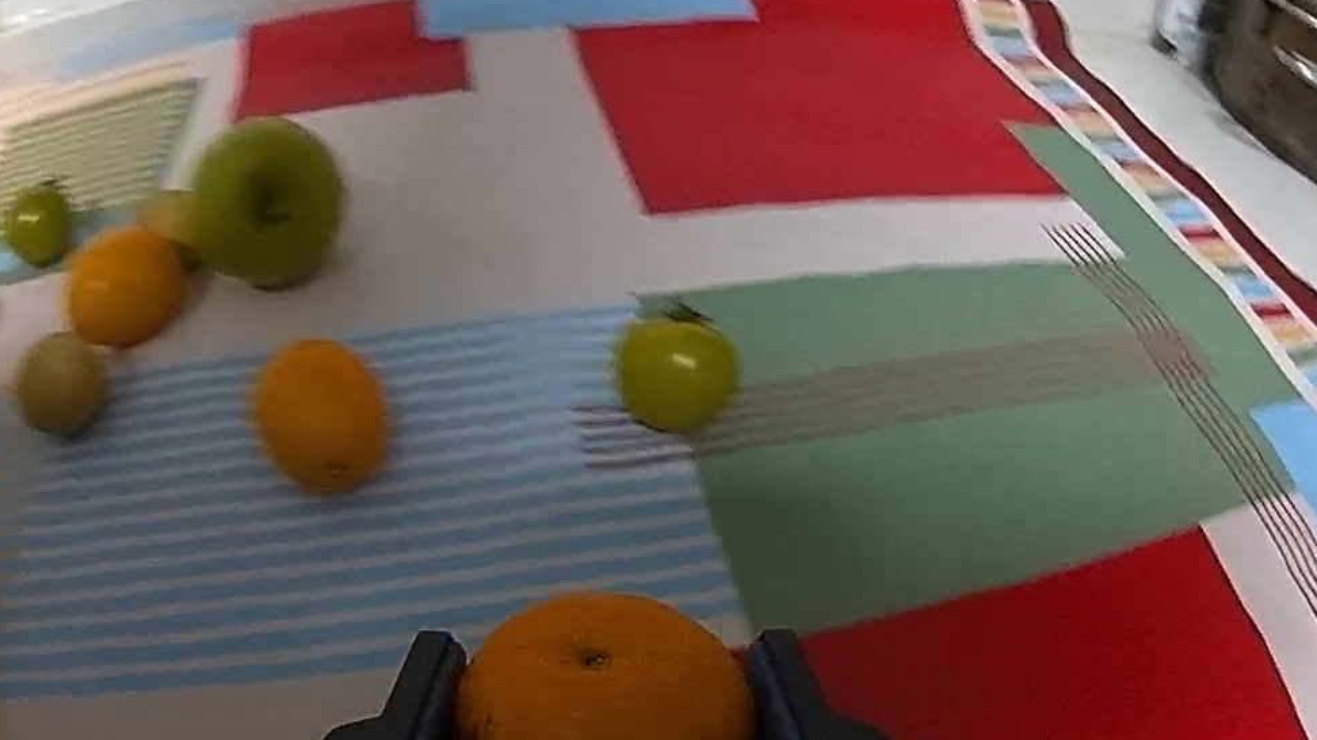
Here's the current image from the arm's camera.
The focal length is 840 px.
> What 3D move in camera directions (left/right, up/down, forward/back) takes the large orange at pixel 603,714 to the position of the yellow-green tomato at pixel 678,366?
right by 0.017 meters, up by 0.047 meters, forward by 0.093 meters
> At a 0.05 meters opening, is the yellow-green tomato at pixel 678,366 narrow enough for the gripper fingers? True or false?
true
